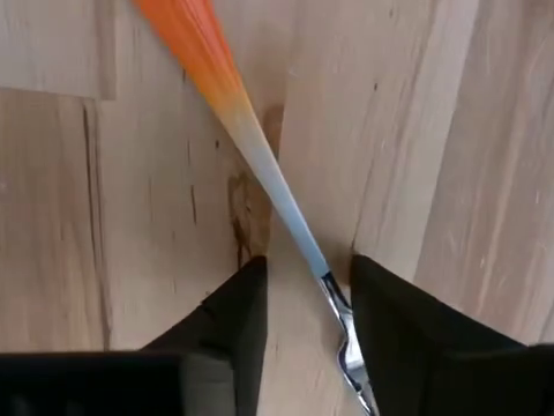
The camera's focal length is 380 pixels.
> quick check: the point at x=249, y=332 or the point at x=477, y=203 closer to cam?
point at x=249, y=332
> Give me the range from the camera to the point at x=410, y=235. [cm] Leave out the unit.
9.1
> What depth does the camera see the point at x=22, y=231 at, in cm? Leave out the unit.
9.0
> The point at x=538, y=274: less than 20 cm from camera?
Yes.
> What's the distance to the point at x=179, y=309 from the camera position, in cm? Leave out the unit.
9.7
